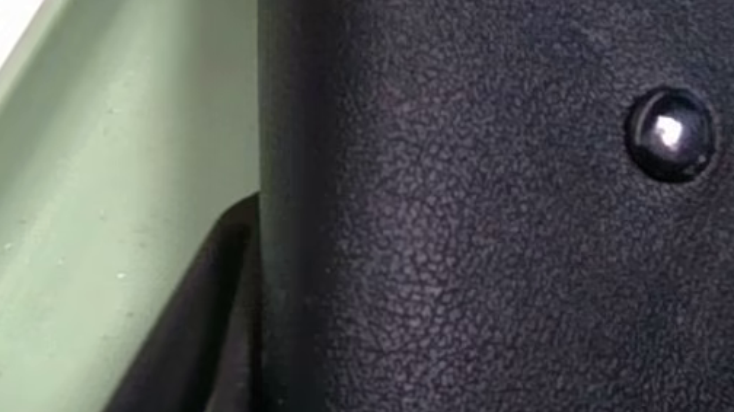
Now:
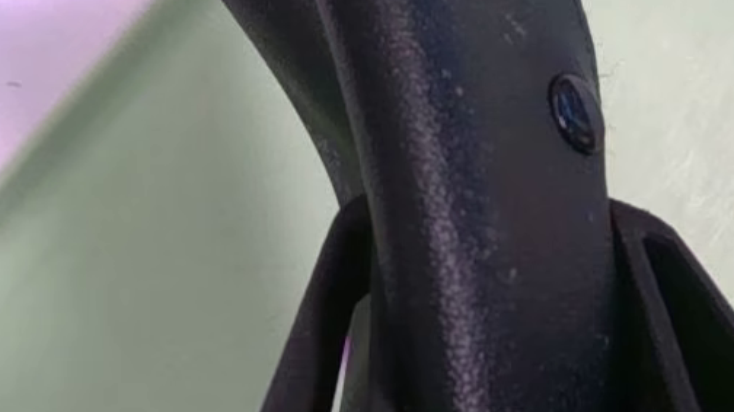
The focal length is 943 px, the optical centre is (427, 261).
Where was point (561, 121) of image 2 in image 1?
on the gripper
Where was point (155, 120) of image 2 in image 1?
out of view
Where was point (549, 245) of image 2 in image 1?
on the gripper
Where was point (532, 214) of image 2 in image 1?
on the gripper
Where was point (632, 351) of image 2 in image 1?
on the gripper
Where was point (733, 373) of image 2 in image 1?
on the gripper
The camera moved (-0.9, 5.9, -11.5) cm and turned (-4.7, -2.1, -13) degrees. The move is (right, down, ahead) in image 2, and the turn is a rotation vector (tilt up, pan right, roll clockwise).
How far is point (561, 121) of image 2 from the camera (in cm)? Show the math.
In image 1: it moves with the camera, so can't triangulate
Depth by eye ≈ 9.5 cm
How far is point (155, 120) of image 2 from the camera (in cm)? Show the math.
In image 1: out of view, so can't triangulate
Depth by eye ≈ 24.0 cm
